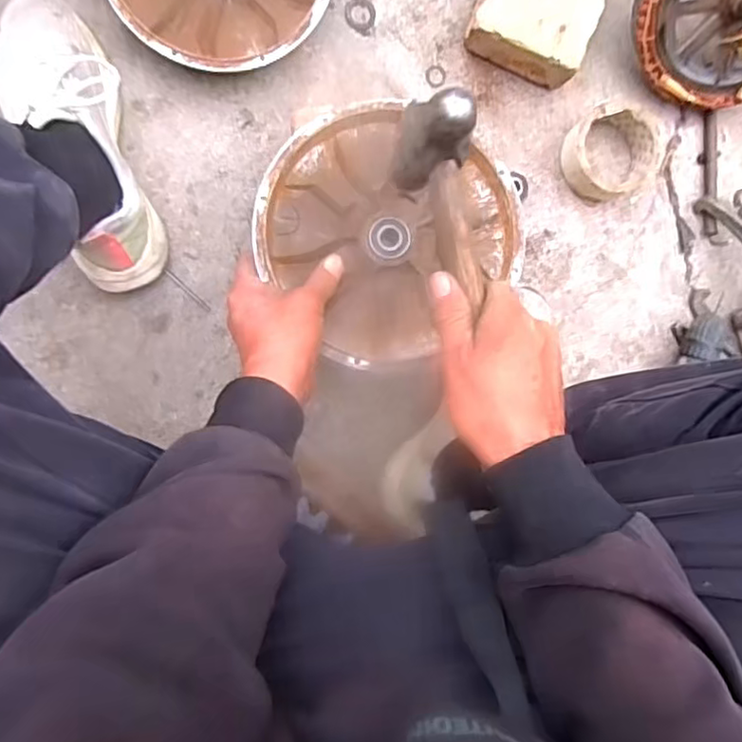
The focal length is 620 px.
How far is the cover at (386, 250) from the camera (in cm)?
51.0
